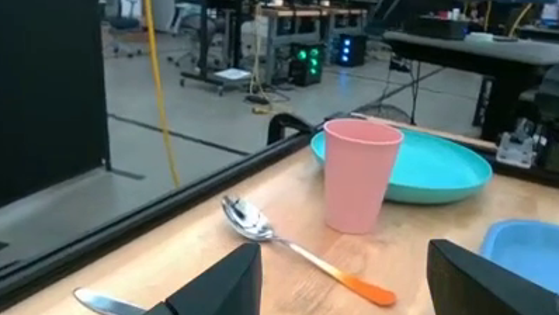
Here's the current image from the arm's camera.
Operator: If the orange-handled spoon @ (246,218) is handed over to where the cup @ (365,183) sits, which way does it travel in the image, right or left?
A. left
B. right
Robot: B
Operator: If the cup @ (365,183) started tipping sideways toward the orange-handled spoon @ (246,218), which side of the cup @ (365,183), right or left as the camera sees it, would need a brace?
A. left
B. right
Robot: A
